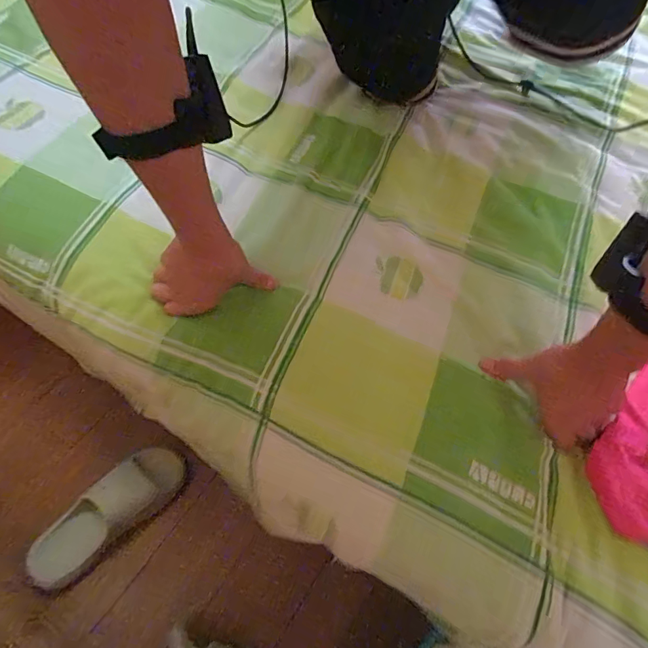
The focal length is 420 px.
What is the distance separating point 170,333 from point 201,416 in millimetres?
99

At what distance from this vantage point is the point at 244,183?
59.7cm

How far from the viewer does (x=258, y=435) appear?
1.404 ft

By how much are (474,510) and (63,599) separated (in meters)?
0.681

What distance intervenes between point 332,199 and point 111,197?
0.290 m

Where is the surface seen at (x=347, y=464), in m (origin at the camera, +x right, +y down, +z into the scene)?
(0.023, 0.135, 0.407)

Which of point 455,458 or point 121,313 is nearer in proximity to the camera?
point 455,458

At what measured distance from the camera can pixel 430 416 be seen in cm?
42.0

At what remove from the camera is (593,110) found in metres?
0.675

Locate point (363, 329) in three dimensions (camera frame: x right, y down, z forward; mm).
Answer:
(44, 6, 478)

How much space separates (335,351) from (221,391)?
0.129m

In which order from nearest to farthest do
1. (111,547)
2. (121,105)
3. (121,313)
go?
(121,105) < (121,313) < (111,547)

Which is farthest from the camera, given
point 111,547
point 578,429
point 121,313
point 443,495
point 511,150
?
point 111,547

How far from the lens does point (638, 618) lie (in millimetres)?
345

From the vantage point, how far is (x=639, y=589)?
1.161 ft

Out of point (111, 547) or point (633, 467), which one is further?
point (111, 547)

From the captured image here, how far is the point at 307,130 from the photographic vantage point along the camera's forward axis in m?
0.651

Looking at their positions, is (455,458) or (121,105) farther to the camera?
(455,458)

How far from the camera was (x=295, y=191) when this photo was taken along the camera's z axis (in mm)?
592

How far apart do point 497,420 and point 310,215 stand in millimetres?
343

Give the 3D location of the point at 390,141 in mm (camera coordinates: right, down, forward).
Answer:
(102, -279, 644)

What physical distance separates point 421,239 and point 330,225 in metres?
0.122

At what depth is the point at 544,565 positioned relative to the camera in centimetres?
36.6
